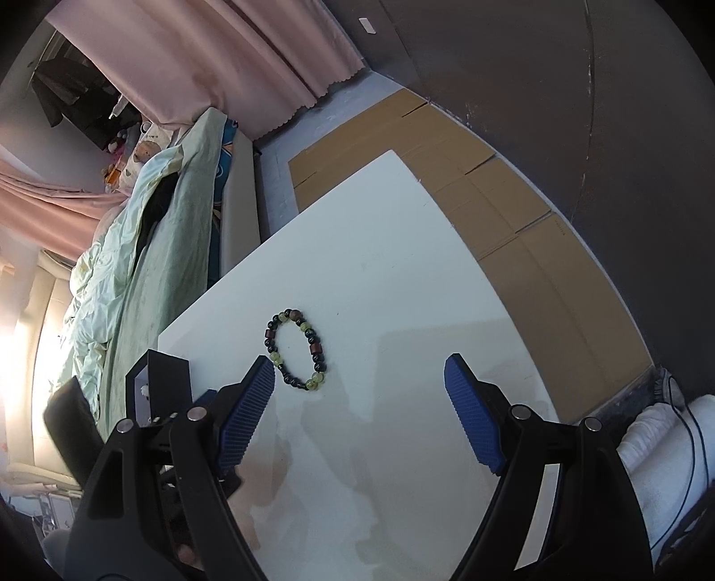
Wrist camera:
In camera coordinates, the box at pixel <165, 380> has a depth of 24.5 cm.
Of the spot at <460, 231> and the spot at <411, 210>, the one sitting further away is the spot at <460, 231>.
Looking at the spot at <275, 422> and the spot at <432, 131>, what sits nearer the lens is the spot at <275, 422>.
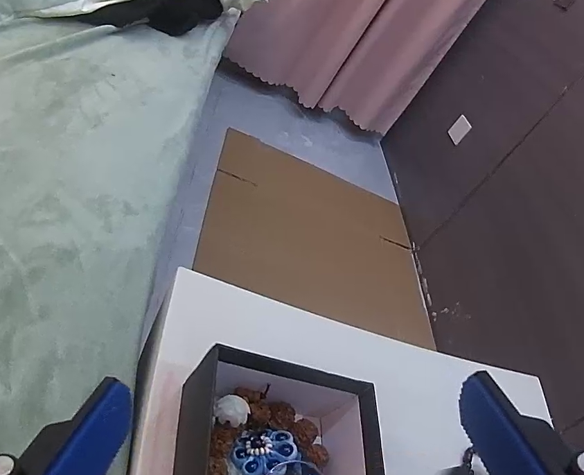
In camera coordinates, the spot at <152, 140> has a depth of 41.4 cm.
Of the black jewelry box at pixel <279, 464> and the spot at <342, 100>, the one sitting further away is the spot at <342, 100>.
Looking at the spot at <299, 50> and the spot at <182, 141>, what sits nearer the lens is the spot at <182, 141>.
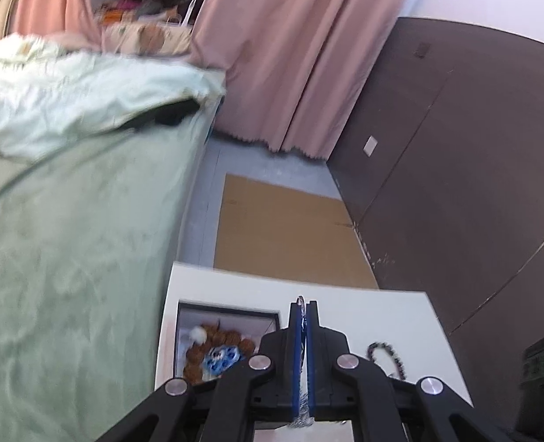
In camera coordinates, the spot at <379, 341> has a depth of 34.8 cm.
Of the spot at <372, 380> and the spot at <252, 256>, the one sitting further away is the spot at <252, 256>.
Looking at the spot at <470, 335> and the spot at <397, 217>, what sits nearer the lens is the spot at <470, 335>.
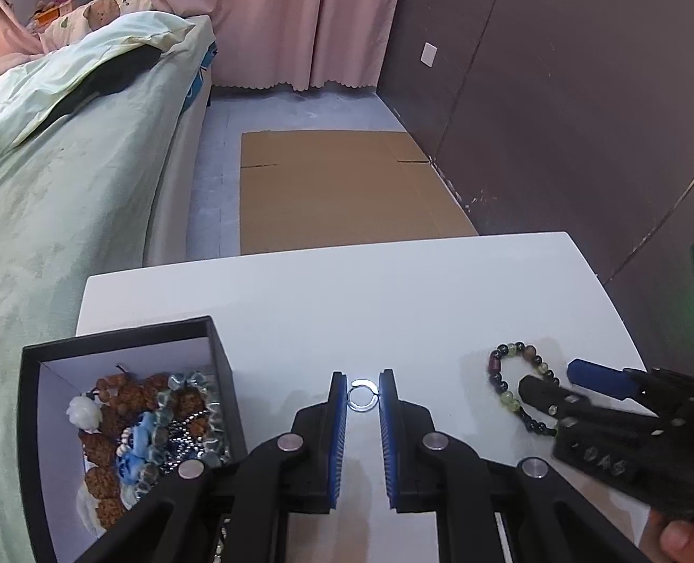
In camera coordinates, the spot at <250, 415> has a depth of 15.8 cm.
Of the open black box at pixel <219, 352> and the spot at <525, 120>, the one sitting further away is the spot at <525, 120>.
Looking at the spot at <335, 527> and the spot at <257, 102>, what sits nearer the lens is the spot at <335, 527>.
